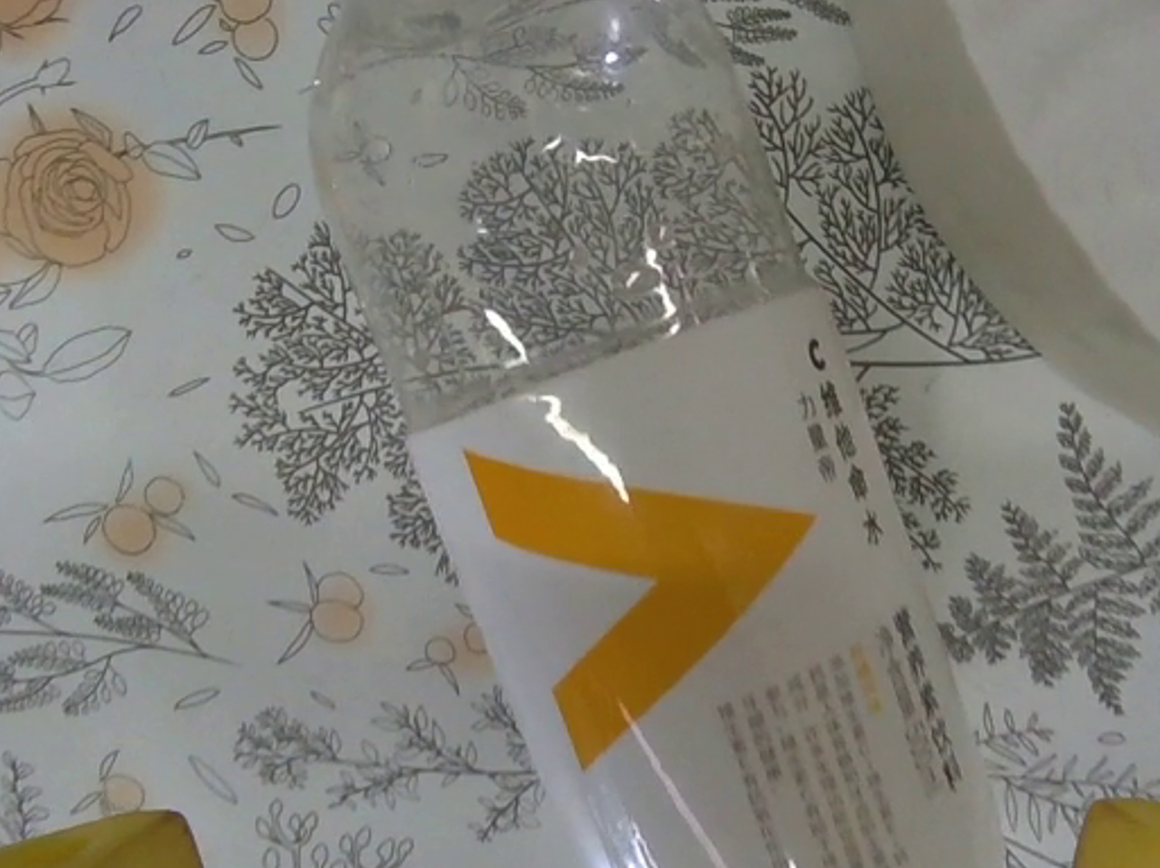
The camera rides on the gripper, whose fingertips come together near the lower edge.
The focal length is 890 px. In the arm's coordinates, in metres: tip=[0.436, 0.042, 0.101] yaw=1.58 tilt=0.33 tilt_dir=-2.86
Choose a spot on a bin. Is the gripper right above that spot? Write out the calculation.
Bin: pixel (1120, 175)
Where the gripper would land: (650, 772)
Offset right in the image ≈ 0.082 m
Offset up in the image ≈ 0.086 m
Image right, in the arm's axes = (cos(yaw), sin(yaw)) = (cos(1.58), sin(1.58)) = (-0.009, 1.000)
Image up, in the arm's axes = (-sin(yaw), cos(yaw)) = (-1.000, -0.009)
Move = offset right * image right + offset up * image up = 0.082 * (-0.009, 1.000) + 0.086 * (-1.000, -0.009) = (-0.087, 0.081) m
New position = tip + move = (0.436, 0.042) + (-0.087, 0.081) = (0.349, 0.123) m
Length of the move = sqrt((-0.087)^2 + 0.081^2) = 0.119 m
Lined up (within 0.02 m)? 0.119 >= 0.02, so no
